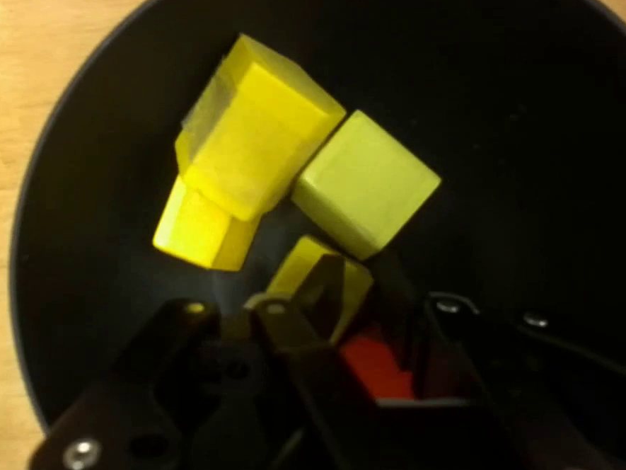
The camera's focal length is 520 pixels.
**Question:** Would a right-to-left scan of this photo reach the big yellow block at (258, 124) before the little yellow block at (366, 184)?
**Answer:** no

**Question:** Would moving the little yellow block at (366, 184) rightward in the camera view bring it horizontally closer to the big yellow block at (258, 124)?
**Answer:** no

